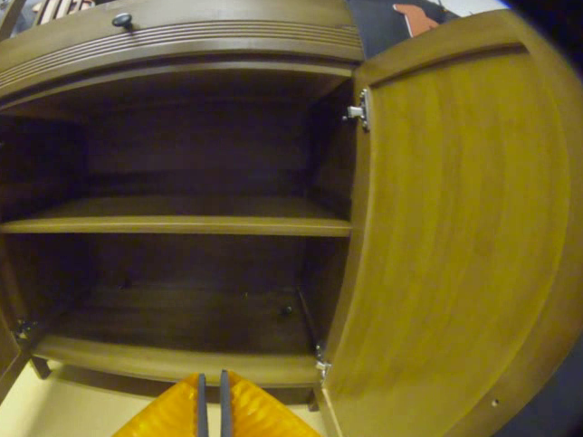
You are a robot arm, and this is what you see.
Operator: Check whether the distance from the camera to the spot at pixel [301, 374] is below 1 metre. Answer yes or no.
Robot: yes
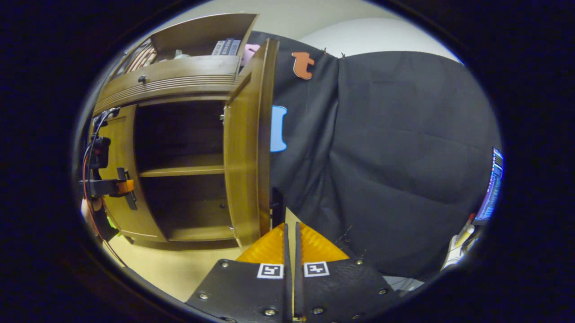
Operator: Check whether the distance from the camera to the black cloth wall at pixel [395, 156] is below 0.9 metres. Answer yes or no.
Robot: yes
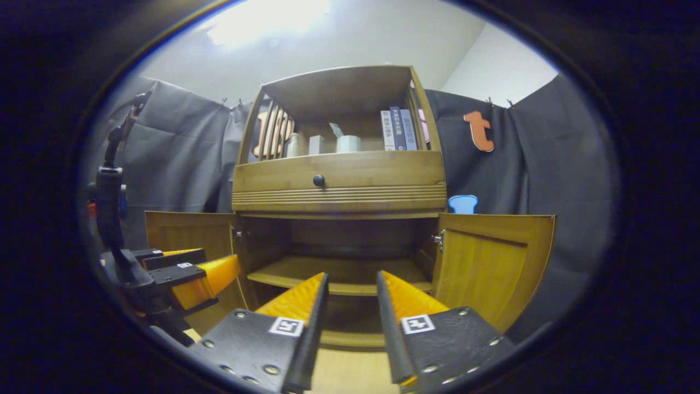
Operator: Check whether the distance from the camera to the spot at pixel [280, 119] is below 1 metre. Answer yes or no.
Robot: yes
